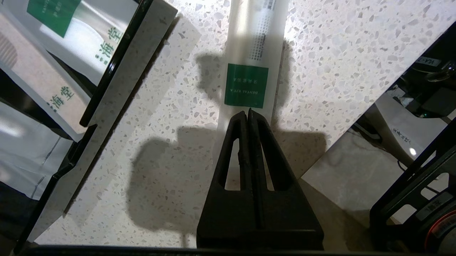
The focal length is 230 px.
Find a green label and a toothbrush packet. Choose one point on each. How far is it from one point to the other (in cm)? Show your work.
Green label: pixel (247, 85), depth ≈ 15.7 cm
Toothbrush packet: pixel (254, 39), depth ≈ 14.9 cm
Gap in the image plane ≈ 2.8 cm
Depth gap = 15.7 − 14.9 = 0.8 cm
Distance = √(gap in the image plane² + depth gap²) = √(2.8² + 0.8²) = 2.9 cm
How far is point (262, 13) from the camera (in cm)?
14.5
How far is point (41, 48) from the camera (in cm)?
16.1
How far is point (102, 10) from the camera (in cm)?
14.7
